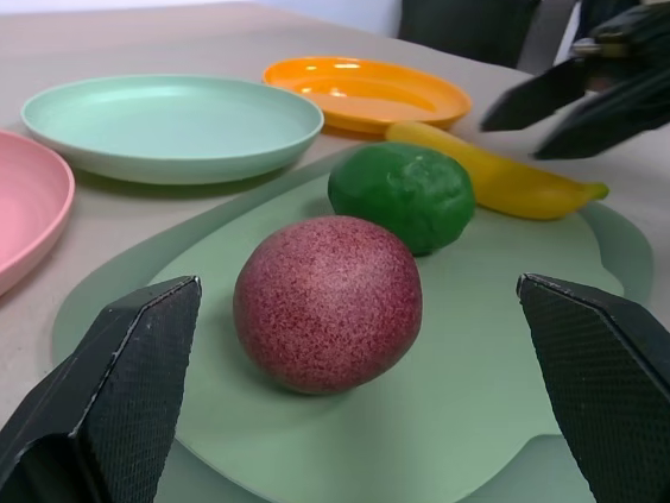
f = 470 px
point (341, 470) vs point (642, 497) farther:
point (341, 470)
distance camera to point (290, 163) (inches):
13
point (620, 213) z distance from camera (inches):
12
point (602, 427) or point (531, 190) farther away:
point (531, 190)
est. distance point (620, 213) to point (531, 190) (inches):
3
